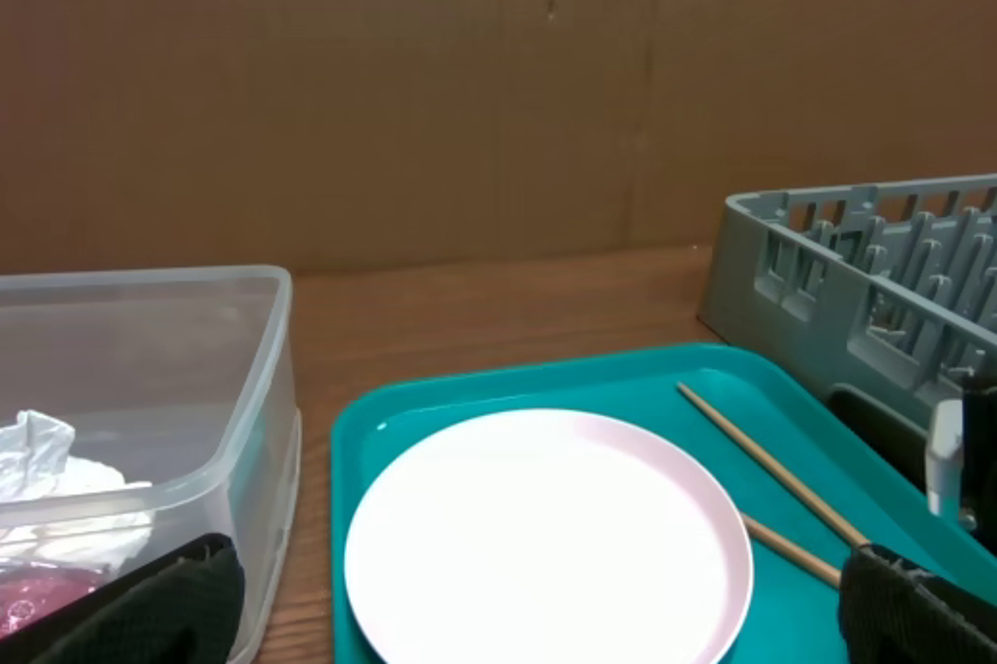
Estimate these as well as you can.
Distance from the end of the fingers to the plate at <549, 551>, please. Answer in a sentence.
Right now, the plate is 22.0 cm from the gripper tips.
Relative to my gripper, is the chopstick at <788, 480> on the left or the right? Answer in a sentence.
To grasp the chopstick at <788, 480>, the jaws have to slide right.
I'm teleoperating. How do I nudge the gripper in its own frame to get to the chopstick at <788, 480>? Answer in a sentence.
The fingertips will meet the chopstick at <788, 480> after a gripper-frame move of 13.9 cm right, 15.1 cm down and 21.6 cm forward.
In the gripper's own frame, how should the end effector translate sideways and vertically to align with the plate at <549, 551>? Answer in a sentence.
To line the gripper up with the plate at <549, 551> in its own frame, it should move 0.3 cm right and 15.1 cm down.
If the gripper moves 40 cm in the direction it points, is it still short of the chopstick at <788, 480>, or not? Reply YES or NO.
NO
